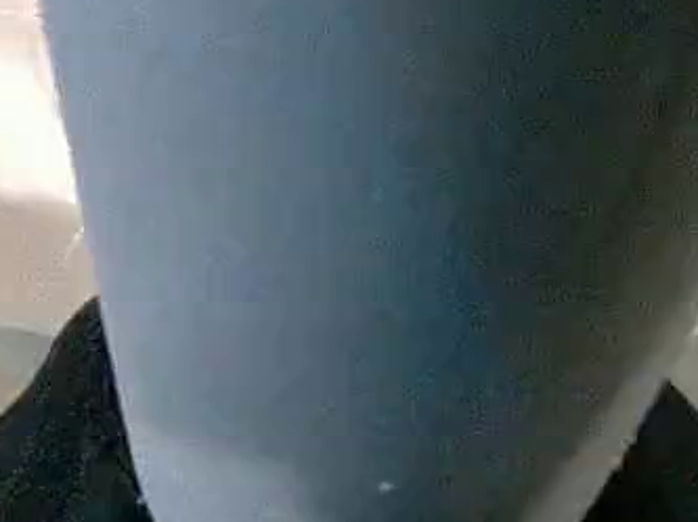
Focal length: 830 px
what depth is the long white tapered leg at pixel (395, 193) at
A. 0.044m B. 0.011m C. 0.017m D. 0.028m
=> A.
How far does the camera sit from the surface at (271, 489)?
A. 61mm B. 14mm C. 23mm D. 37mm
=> A.
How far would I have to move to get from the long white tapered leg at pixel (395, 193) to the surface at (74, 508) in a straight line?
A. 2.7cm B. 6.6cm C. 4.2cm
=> C.
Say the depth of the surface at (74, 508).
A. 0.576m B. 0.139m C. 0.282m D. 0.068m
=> D.
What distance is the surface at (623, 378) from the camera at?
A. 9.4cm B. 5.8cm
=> B.
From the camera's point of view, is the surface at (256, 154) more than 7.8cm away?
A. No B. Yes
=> A.
